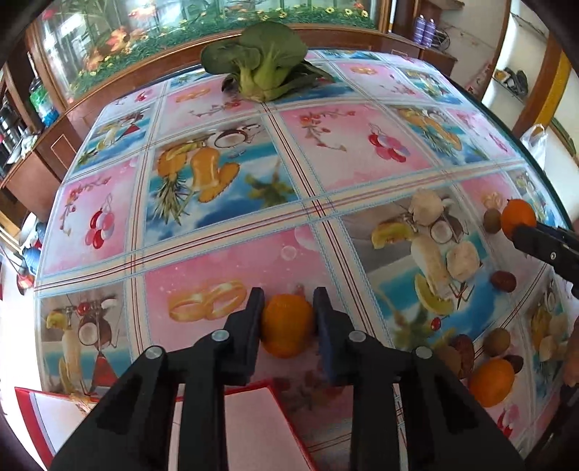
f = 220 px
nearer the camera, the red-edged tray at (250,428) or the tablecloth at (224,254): the red-edged tray
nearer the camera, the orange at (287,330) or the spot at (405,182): the orange at (287,330)
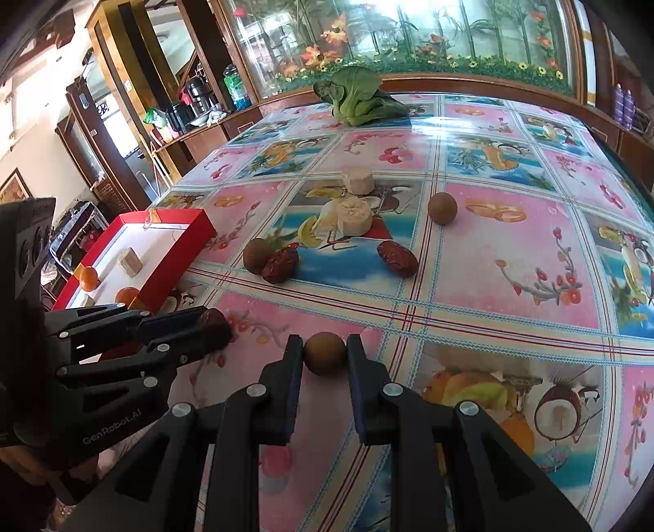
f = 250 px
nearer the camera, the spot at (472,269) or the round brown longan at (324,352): the round brown longan at (324,352)
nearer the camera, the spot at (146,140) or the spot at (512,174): the spot at (512,174)
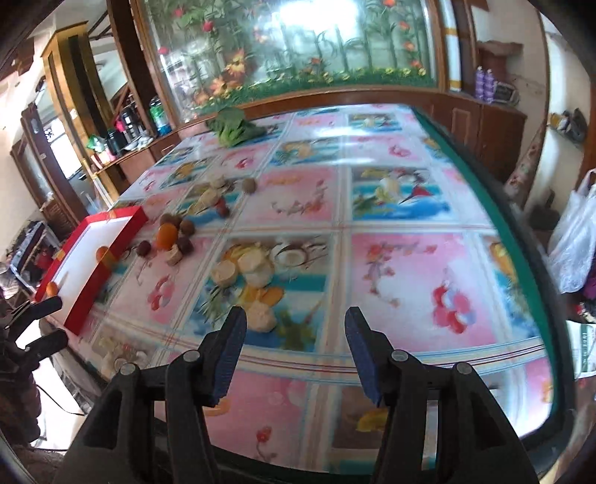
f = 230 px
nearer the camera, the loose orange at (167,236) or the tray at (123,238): the loose orange
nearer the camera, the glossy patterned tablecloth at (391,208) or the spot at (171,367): the spot at (171,367)
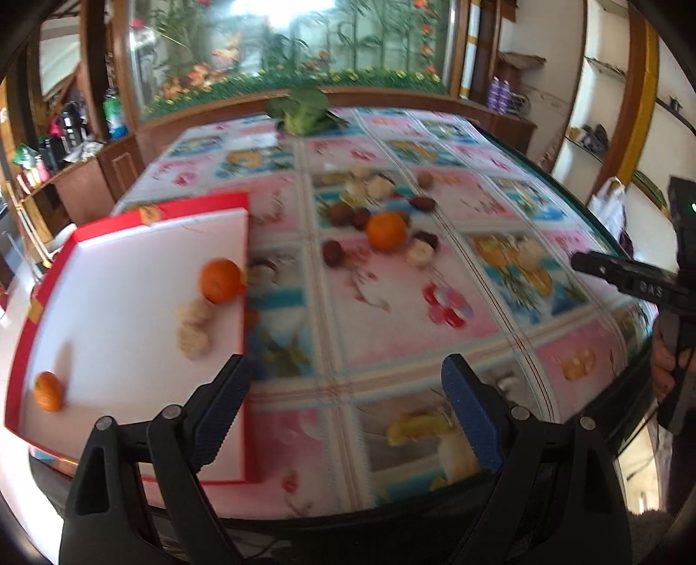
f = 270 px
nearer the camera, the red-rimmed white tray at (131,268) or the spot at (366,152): the red-rimmed white tray at (131,268)
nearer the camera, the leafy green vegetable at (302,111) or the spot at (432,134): the leafy green vegetable at (302,111)
